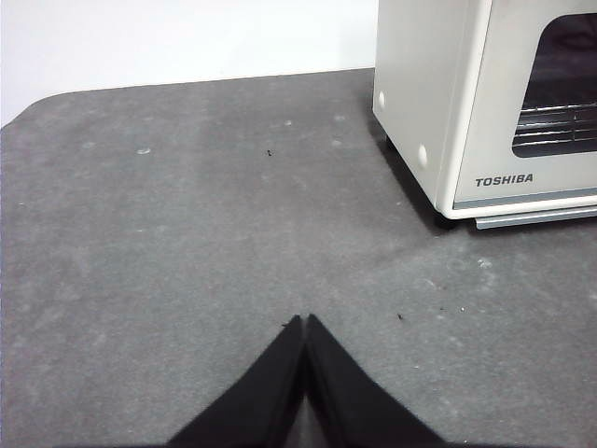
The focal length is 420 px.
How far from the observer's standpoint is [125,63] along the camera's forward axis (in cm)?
65.5

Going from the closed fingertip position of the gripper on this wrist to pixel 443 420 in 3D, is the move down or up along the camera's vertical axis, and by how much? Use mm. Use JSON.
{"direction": "down", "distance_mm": 70}

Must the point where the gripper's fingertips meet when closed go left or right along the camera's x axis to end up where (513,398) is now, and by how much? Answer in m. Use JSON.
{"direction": "right", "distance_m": 0.108}

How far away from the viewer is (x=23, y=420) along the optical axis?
0.23m

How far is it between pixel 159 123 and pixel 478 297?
1.479 feet

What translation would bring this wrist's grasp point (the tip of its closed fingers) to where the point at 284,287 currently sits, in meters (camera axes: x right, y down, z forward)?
(-0.016, 0.015, 0.177)

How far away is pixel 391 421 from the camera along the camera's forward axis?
0.227 ft

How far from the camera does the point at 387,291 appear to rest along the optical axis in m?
0.29

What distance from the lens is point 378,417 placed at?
70 mm

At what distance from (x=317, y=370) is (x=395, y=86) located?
341mm

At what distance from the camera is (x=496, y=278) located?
29.8 centimetres

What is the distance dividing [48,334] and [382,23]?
0.38m

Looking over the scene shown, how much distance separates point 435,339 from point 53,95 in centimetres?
68.4

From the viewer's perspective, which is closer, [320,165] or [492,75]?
[492,75]

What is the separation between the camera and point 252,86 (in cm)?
67.1

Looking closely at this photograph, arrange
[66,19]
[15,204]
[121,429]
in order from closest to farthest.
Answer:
1. [121,429]
2. [15,204]
3. [66,19]

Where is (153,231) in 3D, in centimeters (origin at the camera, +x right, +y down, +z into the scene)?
(-13.0, 0.6, 36.2)

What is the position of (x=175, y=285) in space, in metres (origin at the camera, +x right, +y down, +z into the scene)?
(-0.094, 0.044, 0.307)

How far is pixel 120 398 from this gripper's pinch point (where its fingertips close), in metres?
0.17

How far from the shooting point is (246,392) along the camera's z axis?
82mm

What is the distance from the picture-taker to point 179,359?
25.4 cm

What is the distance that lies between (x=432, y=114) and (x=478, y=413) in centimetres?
19.7

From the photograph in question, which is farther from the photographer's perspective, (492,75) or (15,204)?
(15,204)

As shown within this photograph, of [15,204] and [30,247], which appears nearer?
[30,247]

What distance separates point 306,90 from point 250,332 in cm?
46.4

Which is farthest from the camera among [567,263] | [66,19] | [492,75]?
[66,19]

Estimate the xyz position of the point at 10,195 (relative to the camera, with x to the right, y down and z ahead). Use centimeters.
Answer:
(-29.3, -2.9, 42.2)
